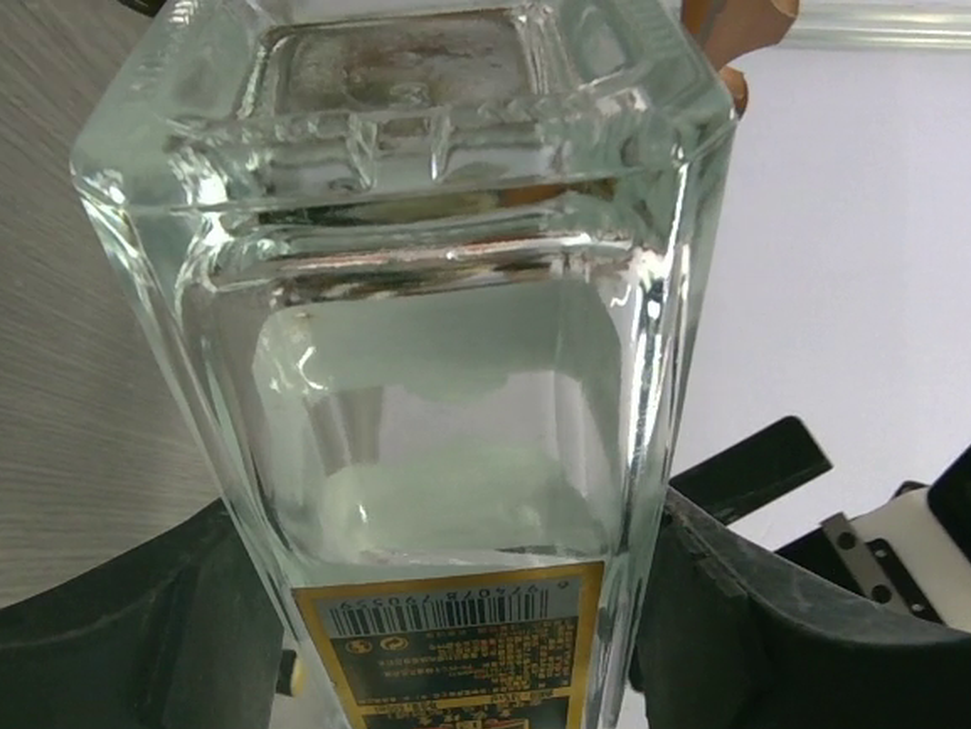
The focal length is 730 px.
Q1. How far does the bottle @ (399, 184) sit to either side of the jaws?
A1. 5 millimetres to the left

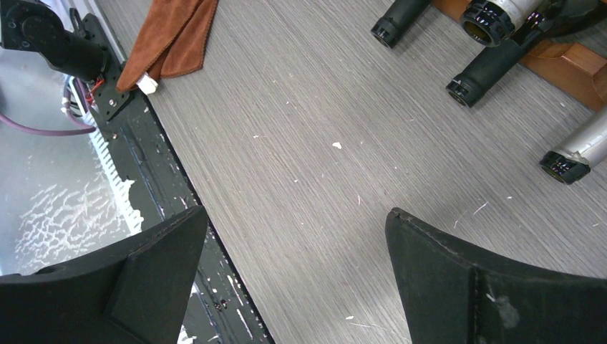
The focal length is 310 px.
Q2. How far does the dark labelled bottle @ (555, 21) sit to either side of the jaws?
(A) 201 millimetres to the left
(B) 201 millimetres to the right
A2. B

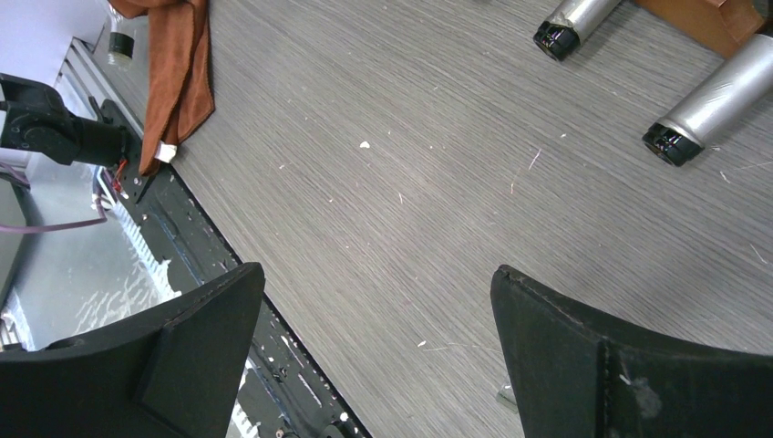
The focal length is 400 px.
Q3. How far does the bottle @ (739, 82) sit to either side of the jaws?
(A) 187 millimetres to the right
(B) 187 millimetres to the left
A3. A

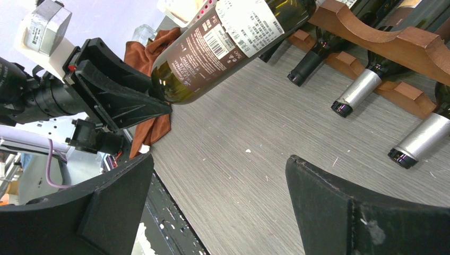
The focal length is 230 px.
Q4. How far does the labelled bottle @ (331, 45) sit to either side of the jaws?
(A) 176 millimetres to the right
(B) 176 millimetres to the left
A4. A

